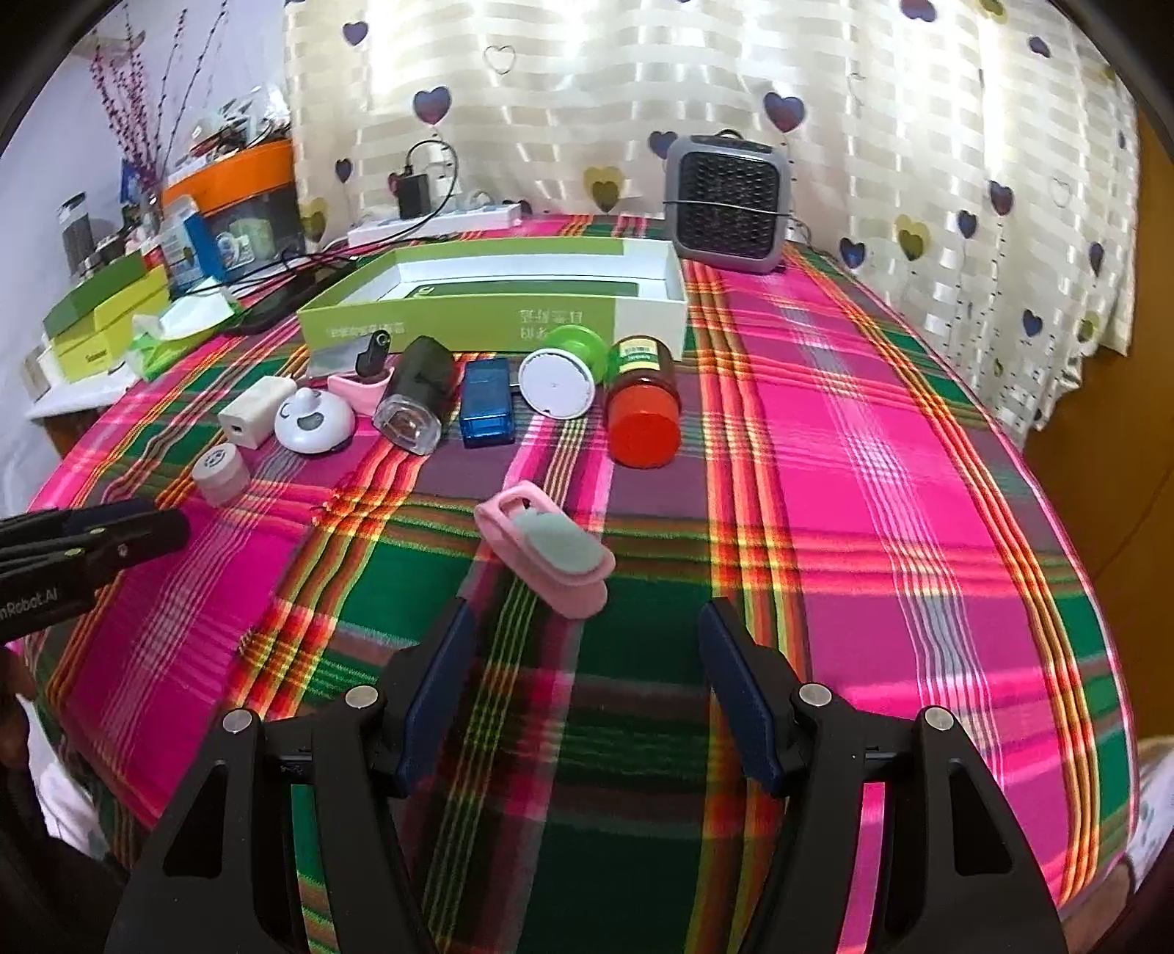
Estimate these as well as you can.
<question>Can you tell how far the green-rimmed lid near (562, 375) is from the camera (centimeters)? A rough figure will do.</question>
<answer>about 18 cm</answer>
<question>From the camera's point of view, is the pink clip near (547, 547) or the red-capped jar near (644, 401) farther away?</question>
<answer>the red-capped jar</answer>
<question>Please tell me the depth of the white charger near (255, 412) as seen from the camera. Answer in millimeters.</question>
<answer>about 180 mm</answer>
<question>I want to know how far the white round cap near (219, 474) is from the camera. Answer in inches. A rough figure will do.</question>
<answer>about 6 in</answer>
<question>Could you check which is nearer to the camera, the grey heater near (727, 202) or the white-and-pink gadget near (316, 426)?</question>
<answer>the white-and-pink gadget</answer>
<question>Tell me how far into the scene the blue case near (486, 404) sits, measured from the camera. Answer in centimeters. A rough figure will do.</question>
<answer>about 18 cm</answer>
